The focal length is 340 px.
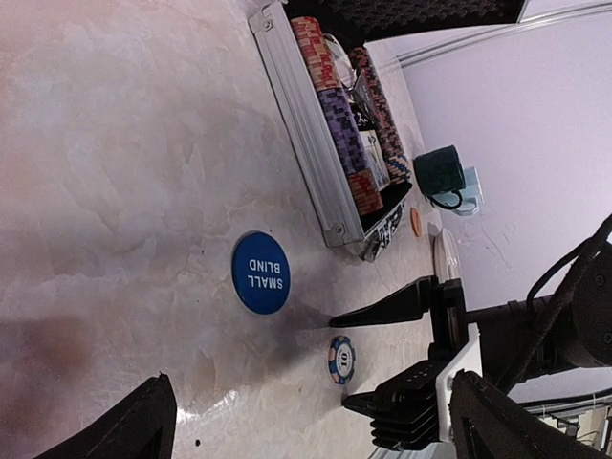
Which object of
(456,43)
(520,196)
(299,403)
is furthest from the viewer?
(456,43)

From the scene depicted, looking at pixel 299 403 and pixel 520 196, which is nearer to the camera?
pixel 299 403

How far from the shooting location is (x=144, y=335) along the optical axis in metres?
0.128

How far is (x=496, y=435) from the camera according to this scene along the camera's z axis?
64 millimetres

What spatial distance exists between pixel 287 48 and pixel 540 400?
38.09 inches

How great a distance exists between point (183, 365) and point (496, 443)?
13.0 centimetres

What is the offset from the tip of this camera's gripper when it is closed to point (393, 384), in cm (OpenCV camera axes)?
(3.8, 2.0, 4.7)

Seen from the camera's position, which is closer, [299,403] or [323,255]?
[299,403]

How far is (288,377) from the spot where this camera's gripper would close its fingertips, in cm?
11.5

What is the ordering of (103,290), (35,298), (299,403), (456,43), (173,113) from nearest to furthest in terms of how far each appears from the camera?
(35,298) < (103,290) < (173,113) < (299,403) < (456,43)

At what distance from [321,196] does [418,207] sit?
371mm

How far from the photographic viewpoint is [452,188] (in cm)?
60.4

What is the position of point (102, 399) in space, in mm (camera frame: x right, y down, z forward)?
(-79, 66, 103)

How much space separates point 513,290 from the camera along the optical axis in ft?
2.397

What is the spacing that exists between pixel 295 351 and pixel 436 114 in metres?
0.827

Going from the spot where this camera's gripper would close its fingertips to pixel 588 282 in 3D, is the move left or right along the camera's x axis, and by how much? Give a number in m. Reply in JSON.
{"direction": "right", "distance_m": 0.136}

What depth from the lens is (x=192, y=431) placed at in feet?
0.437

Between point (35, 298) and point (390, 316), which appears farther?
point (390, 316)

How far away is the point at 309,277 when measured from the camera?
0.242 meters

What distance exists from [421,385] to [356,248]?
19.4cm

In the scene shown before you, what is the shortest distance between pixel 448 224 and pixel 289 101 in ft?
2.278

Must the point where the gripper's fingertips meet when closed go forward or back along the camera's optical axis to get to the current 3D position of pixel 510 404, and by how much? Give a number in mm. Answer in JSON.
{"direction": "back", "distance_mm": 28}

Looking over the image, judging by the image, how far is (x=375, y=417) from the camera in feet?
0.442

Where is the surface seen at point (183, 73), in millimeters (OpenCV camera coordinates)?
(-72, -91, 174)

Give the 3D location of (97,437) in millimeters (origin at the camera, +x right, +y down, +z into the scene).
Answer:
(-48, 47, 57)

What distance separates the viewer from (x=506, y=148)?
2.422 feet

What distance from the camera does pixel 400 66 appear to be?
0.810m
